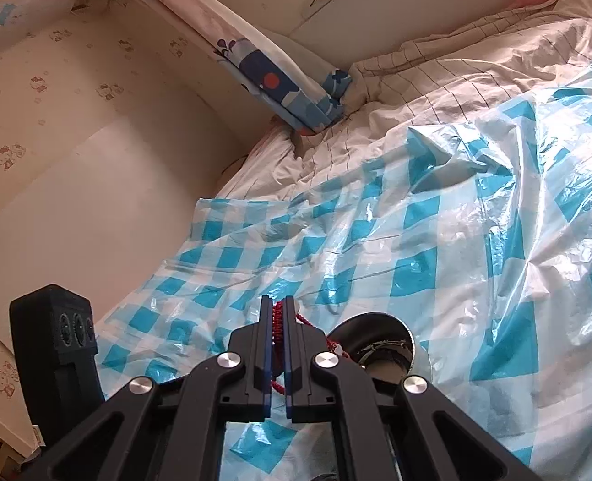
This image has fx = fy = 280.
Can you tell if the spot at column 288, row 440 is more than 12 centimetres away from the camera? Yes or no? yes
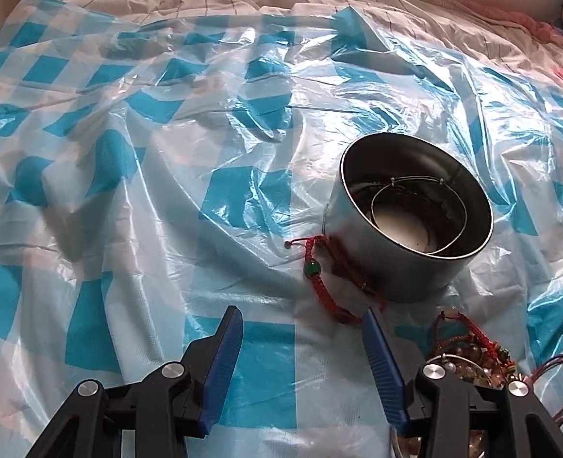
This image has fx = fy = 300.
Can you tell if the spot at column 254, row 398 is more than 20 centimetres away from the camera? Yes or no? no
